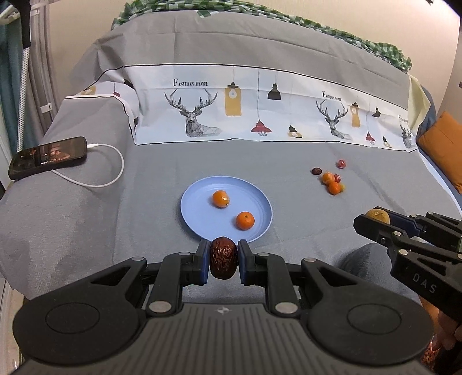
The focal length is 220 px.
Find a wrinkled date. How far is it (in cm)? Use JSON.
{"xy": [222, 257], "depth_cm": 12.8}
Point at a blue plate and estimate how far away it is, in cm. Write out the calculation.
Location: (199, 219)
Edges: (180, 205), (272, 213)
Apparent span = √((272 - 180)² + (213 - 205)²) = 92 px
Physical span ≈ 19.7 cm
Depth = focal length · physical span / apparent span = 220 · 19.7 / 92 = 47.1 cm
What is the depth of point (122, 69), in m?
0.577
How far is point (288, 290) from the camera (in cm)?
7.0
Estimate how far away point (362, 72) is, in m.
0.746
